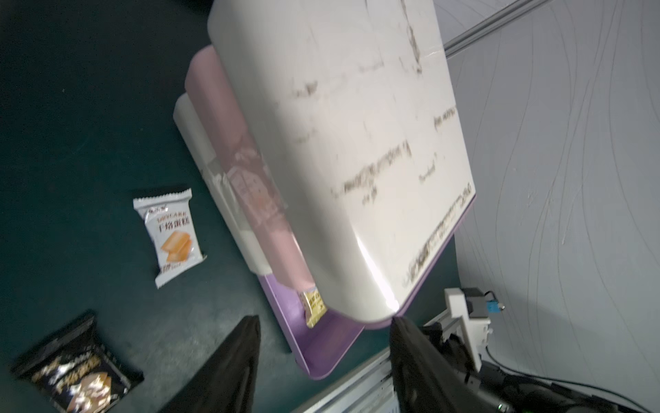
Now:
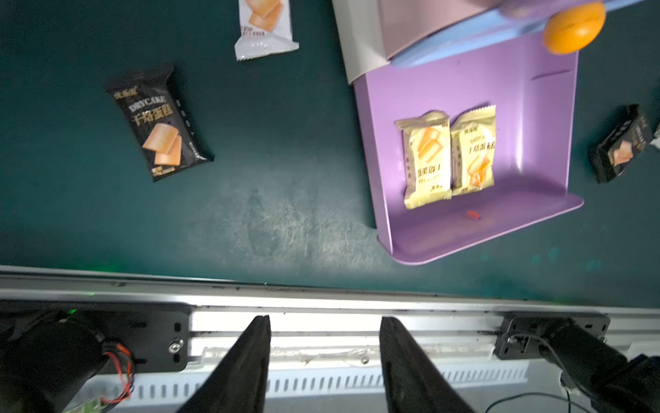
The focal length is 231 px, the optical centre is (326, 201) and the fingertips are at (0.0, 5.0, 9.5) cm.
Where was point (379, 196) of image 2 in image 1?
[287, 330]
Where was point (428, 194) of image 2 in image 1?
[319, 311]
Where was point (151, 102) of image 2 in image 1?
[75, 362]
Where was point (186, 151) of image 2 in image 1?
[118, 387]
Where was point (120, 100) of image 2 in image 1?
[39, 380]
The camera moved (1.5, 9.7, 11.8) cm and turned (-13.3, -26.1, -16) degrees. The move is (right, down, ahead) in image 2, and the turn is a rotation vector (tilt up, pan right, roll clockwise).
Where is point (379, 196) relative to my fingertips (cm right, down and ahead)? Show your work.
In image 1: (287, 330)
Lens distortion: small, but non-square pixels can throw off triangulation
Estimated depth: about 21.6 cm
Right of the camera = (x - centre x) * depth / focal length = (379 - 326) * 21.6 / 231 = 5.0 cm
Down from the camera = (y - centre y) * depth / focal length = (196 - 201) * 21.6 / 231 = -0.5 cm
Offset = (right, down, depth) - fingertips = (5.0, -0.5, 21.6) - (0.0, 5.0, 9.5) = (5.0, -5.5, 12.1) cm
Between the fingers? no
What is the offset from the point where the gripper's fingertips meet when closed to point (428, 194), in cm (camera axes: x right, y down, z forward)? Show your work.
In image 1: (319, 311)
Lens distortion: small, but non-square pixels can throw off triangulation
Estimated depth: about 24.8 cm
Right of the camera = (x - centre x) * depth / focal length = (428 - 326) * 24.8 / 231 = 11.0 cm
Down from the camera = (y - centre y) * depth / focal length = (194 - 201) * 24.8 / 231 = -0.8 cm
Offset = (right, down, depth) - fingertips = (11.0, -0.8, 24.8) - (0.0, 5.0, 9.5) = (11.0, -5.8, 15.3) cm
Between the fingers? no
